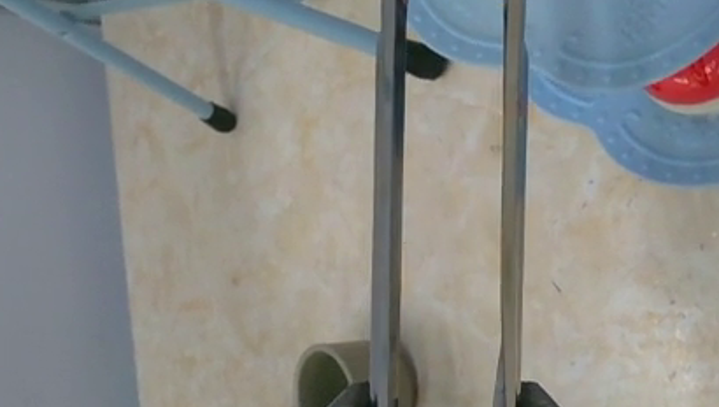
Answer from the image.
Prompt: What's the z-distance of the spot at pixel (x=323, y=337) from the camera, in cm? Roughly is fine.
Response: 55 cm

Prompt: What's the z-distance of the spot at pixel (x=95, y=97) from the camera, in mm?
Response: 920 mm

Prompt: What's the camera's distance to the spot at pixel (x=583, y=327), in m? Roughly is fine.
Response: 0.36 m

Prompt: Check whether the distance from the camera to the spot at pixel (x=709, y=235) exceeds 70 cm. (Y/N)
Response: N

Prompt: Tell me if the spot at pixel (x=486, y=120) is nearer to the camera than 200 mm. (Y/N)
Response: N

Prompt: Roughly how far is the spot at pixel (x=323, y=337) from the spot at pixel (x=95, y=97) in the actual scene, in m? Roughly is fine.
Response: 0.51 m

